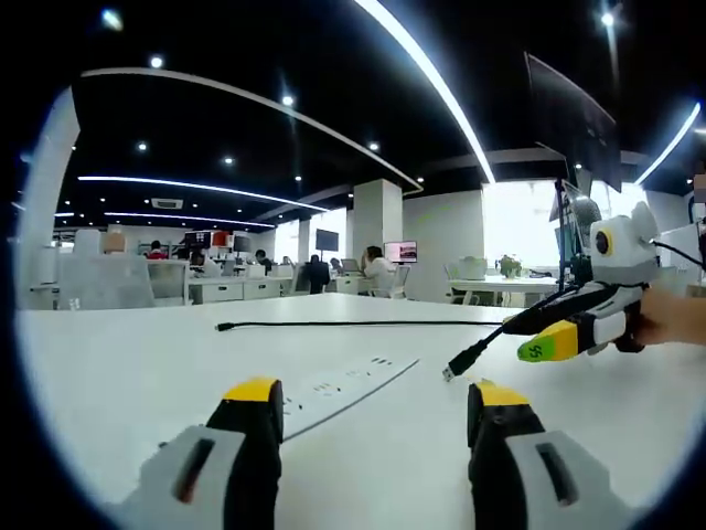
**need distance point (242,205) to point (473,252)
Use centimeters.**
569.9 centimeters

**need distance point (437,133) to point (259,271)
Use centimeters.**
311.3 centimeters

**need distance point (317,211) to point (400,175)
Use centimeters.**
291.3 centimeters

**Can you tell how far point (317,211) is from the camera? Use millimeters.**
6129 millimeters

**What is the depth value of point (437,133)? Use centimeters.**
288.1 centimeters

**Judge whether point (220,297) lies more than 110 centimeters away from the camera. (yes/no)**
Yes

